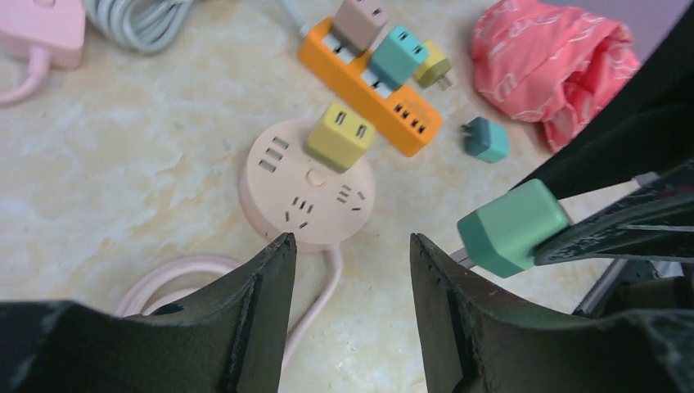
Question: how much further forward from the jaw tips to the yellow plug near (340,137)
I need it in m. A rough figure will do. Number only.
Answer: 0.11

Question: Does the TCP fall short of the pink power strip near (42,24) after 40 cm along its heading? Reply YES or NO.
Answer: NO

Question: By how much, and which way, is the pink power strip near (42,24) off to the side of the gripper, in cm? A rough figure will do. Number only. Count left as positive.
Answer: 20

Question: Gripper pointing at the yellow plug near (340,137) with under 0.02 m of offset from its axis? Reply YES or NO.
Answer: NO

